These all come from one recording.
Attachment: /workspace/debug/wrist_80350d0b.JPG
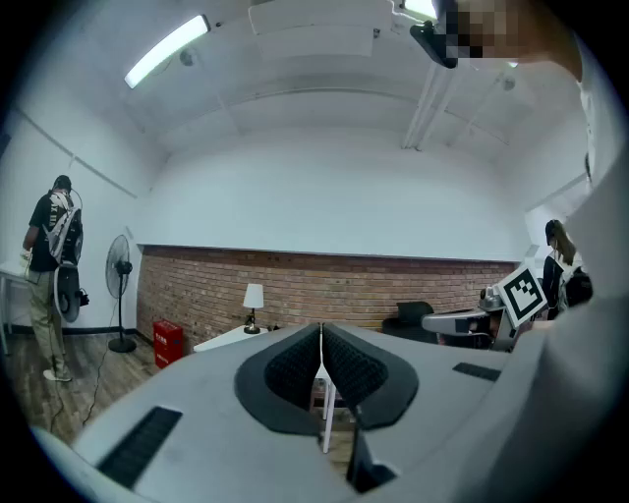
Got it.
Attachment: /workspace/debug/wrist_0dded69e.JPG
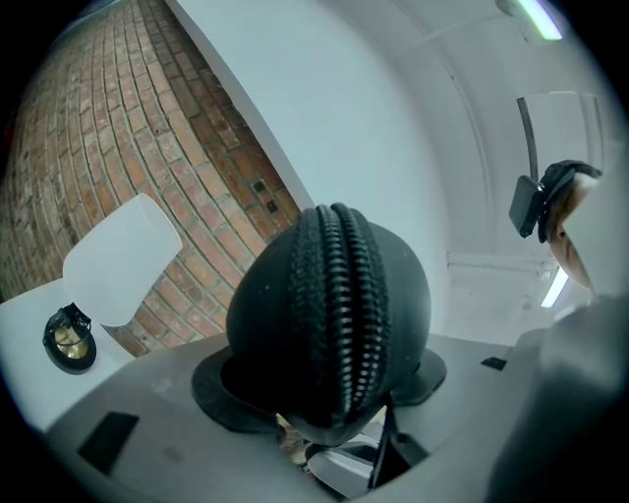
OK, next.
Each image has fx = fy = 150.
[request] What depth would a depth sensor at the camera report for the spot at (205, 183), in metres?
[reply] 0.34 metres
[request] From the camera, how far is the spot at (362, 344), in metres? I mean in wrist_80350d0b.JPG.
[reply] 0.07 metres
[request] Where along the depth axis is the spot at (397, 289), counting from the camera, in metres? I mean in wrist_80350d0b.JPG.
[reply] 1.21 metres
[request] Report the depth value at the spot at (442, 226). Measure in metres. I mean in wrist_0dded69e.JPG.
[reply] 1.21 metres
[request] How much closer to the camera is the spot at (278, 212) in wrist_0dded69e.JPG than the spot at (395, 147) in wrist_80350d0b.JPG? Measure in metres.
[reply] 0.96 metres
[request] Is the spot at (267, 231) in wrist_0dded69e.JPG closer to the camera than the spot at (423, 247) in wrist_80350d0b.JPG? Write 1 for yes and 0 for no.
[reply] 1
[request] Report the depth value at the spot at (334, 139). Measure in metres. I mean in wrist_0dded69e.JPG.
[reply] 0.41 metres
